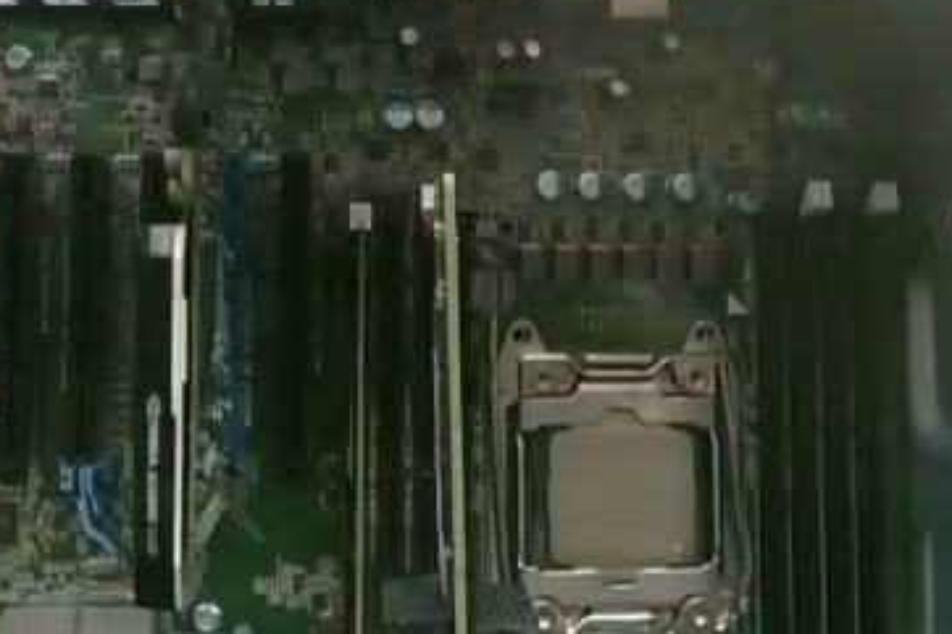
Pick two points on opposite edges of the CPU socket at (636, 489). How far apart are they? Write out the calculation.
Physical size ~ 6.4 cm
Edges: (510, 499), (720, 484)
Size in the image = sqrt((720 - 510)**2 + (499 - 484)**2) = 211 px
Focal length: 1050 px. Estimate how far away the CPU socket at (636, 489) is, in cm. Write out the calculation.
Depth = focal length * physical size / size in the image = 1050 * 6.4 / 211 = 31.8 cm
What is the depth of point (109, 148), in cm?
31.7
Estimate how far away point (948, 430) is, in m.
0.307
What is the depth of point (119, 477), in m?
0.304
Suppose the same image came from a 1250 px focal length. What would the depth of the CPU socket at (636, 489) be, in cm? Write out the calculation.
Depth = focal length * physical size / size in the image = 1250 * 6.4 / 211 = 37.9 cm
